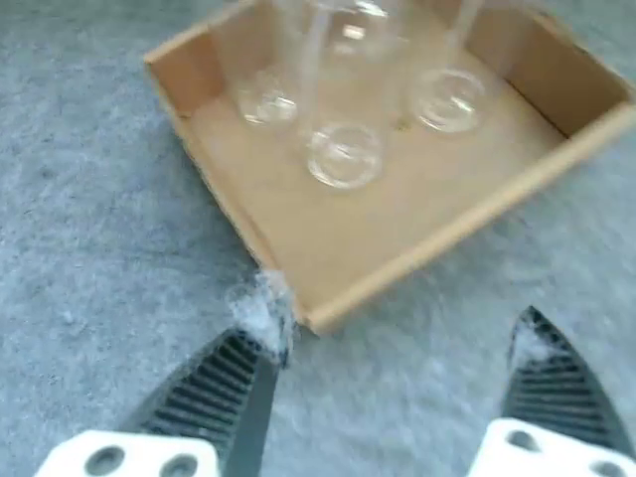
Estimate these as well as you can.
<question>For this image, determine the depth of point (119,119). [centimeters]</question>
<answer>25.5</answer>
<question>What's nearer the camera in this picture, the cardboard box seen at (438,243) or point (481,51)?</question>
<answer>cardboard box seen at (438,243)</answer>
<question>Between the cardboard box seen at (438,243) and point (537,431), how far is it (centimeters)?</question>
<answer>8.7</answer>
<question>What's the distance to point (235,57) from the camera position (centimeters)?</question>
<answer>22.1</answer>
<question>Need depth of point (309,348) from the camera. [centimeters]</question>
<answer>19.8</answer>
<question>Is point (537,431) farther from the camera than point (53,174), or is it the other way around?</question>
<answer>point (53,174)</answer>
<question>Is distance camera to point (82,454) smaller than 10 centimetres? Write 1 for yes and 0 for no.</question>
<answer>1</answer>
